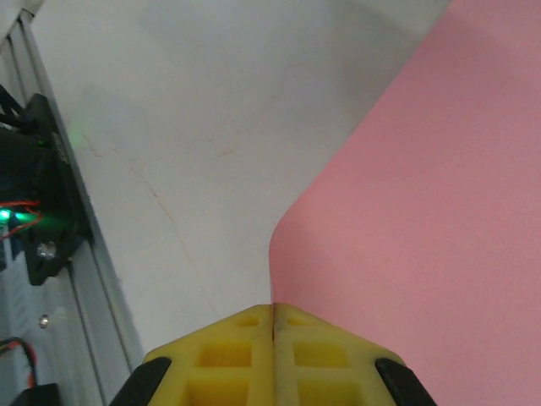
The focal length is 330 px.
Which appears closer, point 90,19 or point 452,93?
point 452,93

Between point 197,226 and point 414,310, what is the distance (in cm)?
11.5

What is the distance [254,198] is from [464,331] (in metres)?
0.102

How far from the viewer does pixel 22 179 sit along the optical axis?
0.849 feet

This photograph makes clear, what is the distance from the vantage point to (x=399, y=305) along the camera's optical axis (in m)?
0.119

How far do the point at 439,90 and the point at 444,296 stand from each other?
7.7 cm

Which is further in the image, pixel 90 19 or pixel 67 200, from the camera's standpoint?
pixel 90 19

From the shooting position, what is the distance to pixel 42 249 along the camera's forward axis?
0.250 metres

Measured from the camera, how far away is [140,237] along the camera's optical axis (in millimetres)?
208

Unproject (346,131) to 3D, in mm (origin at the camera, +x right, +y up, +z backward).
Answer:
(34, 32, -147)

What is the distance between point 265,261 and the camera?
154mm

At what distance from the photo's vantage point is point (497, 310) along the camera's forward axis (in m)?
0.104

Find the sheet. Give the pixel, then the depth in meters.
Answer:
(423, 212), 0.122 meters

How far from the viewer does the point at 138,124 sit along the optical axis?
238mm

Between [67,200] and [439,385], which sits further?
[67,200]

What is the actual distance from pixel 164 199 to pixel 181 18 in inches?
5.40

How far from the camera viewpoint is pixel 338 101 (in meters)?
0.152

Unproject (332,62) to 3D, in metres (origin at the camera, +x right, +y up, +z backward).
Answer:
(0.031, 0.068, -0.159)
